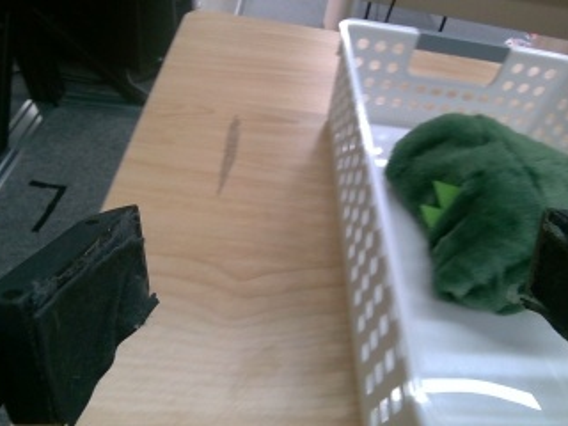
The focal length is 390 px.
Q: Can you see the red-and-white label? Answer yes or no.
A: No.
Q: Where in the image can you see the white basket? (Use "missing" if it's out of view.)
A: (364, 258)
